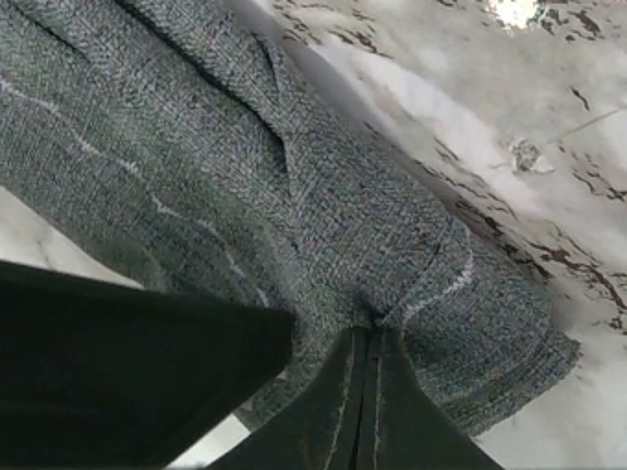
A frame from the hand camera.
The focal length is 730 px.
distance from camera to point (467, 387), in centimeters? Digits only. 15.2
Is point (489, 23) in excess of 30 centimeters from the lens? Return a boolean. False
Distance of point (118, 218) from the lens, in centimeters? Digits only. 17.9
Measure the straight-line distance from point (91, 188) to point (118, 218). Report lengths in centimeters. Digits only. 0.9
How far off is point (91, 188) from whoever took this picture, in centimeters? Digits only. 17.8
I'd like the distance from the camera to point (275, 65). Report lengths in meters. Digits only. 0.148
